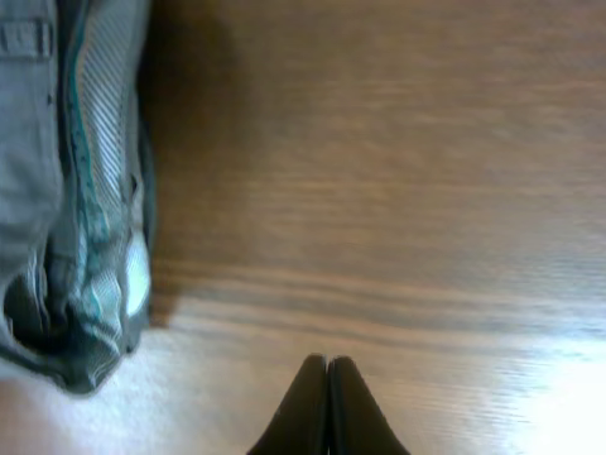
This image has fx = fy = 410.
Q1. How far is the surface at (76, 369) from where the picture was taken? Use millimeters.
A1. 164 millimeters

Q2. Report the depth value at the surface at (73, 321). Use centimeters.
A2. 17.7 centimeters

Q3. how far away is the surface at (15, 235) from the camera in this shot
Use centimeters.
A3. 16.0 centimeters

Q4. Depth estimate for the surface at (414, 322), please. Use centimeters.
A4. 16.9 centimeters

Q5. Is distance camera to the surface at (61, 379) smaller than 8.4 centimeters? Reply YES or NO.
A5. NO

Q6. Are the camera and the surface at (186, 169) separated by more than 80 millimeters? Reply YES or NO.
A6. YES

